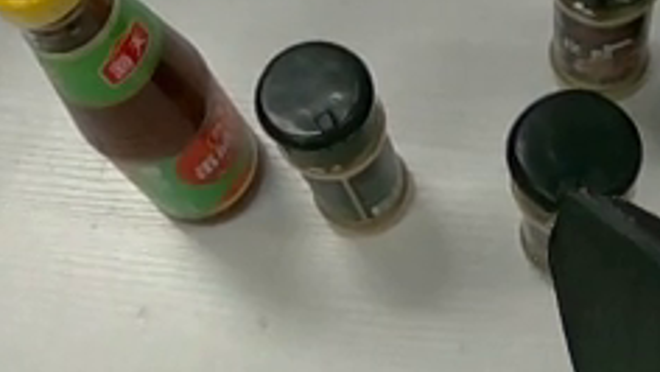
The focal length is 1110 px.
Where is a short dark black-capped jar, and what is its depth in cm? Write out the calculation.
Pixel: (320, 110)
Endpoints: (289, 160), (384, 113)
Size in the image = sqrt((384 - 289)**2 + (160 - 113)**2) = 106 px
Physical size ~ 3.6 cm
Distance = focal length * physical size / size in the image = 1110 * 3.6 / 106 = 37.7 cm
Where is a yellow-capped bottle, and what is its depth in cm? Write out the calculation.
Pixel: (146, 102)
Endpoints: (70, 116), (163, 23)
Size in the image = sqrt((163 - 70)**2 + (116 - 23)**2) = 132 px
Physical size ~ 4.5 cm
Distance = focal length * physical size / size in the image = 1110 * 4.5 / 132 = 37.8 cm
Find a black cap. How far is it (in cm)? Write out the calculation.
Pixel: (574, 144)
Endpoints: (507, 163), (638, 132)
Size in the image = sqrt((638 - 507)**2 + (163 - 132)**2) = 135 px
Physical size ~ 4.1 cm
Distance = focal length * physical size / size in the image = 1110 * 4.1 / 135 = 33.7 cm
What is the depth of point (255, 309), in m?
0.454
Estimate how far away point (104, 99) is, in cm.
36.9
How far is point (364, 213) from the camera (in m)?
0.437
